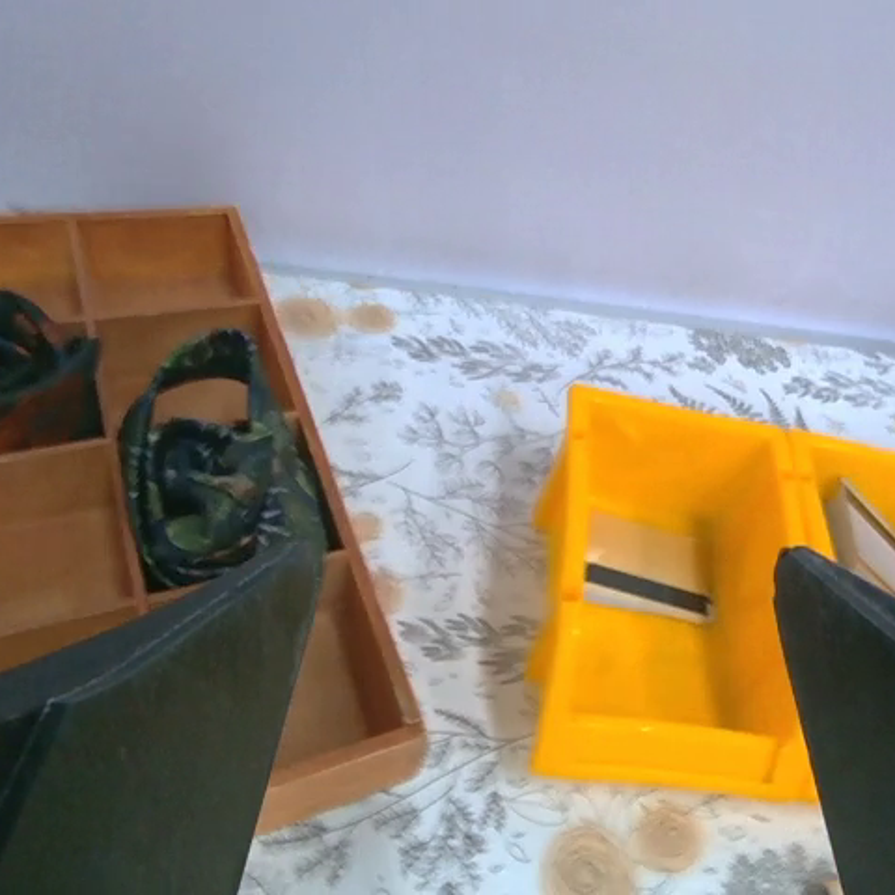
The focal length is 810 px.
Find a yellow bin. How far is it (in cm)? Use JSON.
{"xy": [666, 688], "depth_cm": 39.4}
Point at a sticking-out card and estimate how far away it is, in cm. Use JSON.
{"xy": [644, 560], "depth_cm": 43.6}
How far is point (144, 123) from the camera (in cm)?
46.6
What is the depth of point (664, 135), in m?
0.506
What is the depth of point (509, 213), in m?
0.543
